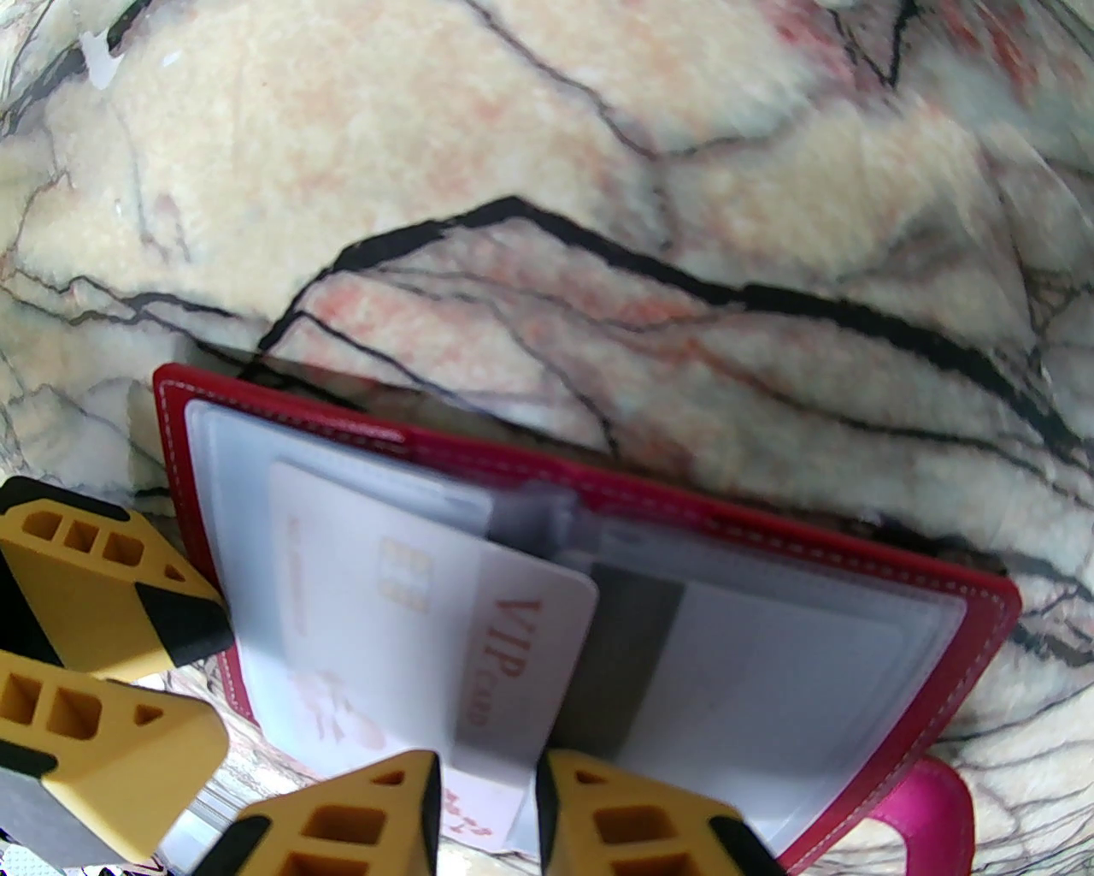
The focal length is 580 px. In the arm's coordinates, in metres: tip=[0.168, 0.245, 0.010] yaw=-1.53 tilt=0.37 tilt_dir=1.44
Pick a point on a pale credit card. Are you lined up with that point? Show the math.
Pale credit card: pixel (358, 615)
Going straight down, the gripper lands at: (507, 727)
Error right in the image ~ -0.026 m
Error up in the image ~ 0.018 m
Image right, in the arm's axes = (cos(yaw), sin(yaw)) = (cos(-1.53), sin(-1.53)) = (0.041, -0.999)
Image up, in the arm's axes = (-sin(yaw), cos(yaw)) = (0.999, 0.041)
Move = error right * image right + error up * image up = -0.026 * (0.041, -0.999) + 0.018 * (0.999, 0.041) = (0.017, 0.027) m
Goal = tip + move = (0.168, 0.245) + (0.017, 0.027) = (0.185, 0.272) m
Distance to move = sqrt(0.017**2 + 0.027**2) = 0.032 m
Lined up (within 0.02 m)? 0.032 >= 0.02, so no
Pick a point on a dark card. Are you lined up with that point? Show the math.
Dark card: pixel (637, 650)
Going straight down, the gripper lands at: (507, 727)
Error right in the image ~ 0.019 m
Error up in the image ~ 0.023 m
Image right, in the arm's axes = (cos(yaw), sin(yaw)) = (cos(-1.53), sin(-1.53)) = (0.041, -0.999)
Image up, in the arm's axes = (-sin(yaw), cos(yaw)) = (0.999, 0.041)
Move = error right * image right + error up * image up = 0.019 * (0.041, -0.999) + 0.023 * (0.999, 0.041) = (0.024, -0.018) m
Goal = tip + move = (0.168, 0.245) + (0.024, -0.018) = (0.192, 0.227) m
Distance to move = sqrt(0.024**2 + (-0.018)**2) = 0.030 m
Lined up (within 0.02 m)? 0.030 >= 0.02, so no
